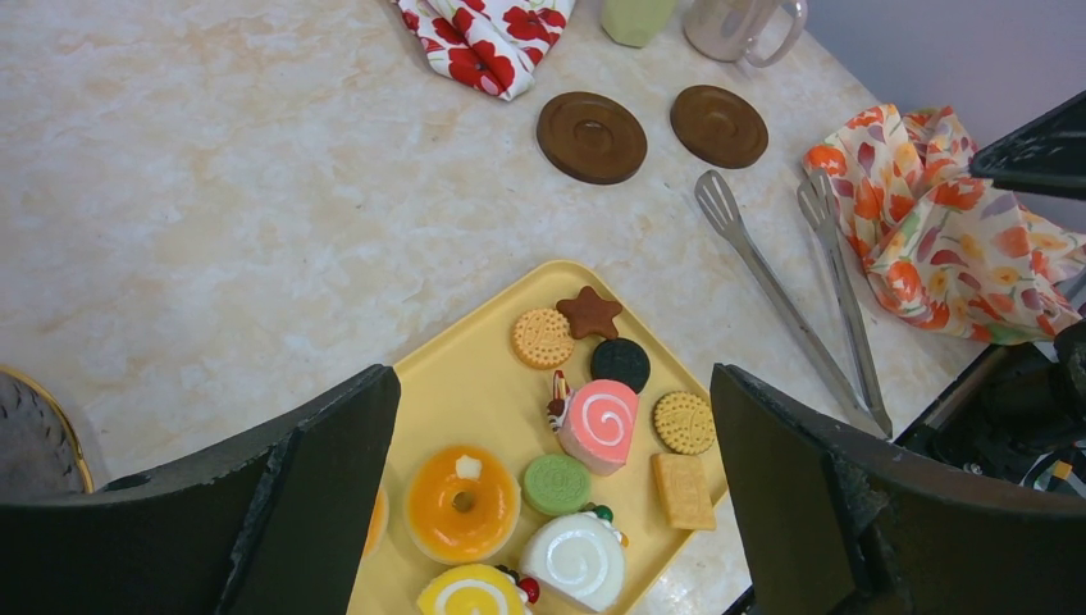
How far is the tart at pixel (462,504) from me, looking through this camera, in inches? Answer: The tart at pixel (462,504) has a depth from the camera of 13.3 inches.
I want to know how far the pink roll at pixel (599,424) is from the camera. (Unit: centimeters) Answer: The camera is separated from the pink roll at pixel (599,424) by 37.1 centimeters.
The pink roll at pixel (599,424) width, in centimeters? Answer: Measured across, the pink roll at pixel (599,424) comes to 5.1 centimeters.
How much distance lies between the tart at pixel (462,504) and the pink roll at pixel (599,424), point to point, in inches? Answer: The direct distance between the tart at pixel (462,504) and the pink roll at pixel (599,424) works out to 4.0 inches.
